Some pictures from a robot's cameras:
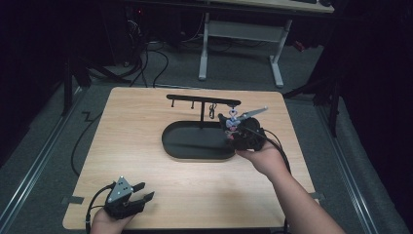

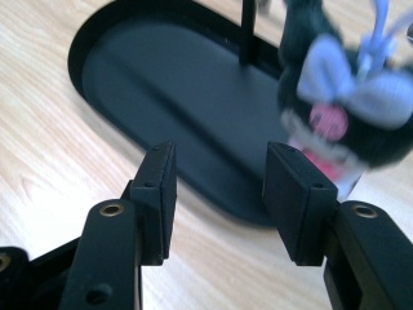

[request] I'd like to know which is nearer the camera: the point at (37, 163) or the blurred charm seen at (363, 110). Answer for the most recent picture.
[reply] The blurred charm seen at (363, 110)
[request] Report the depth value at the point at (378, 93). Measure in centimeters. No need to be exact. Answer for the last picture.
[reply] 12 centimeters
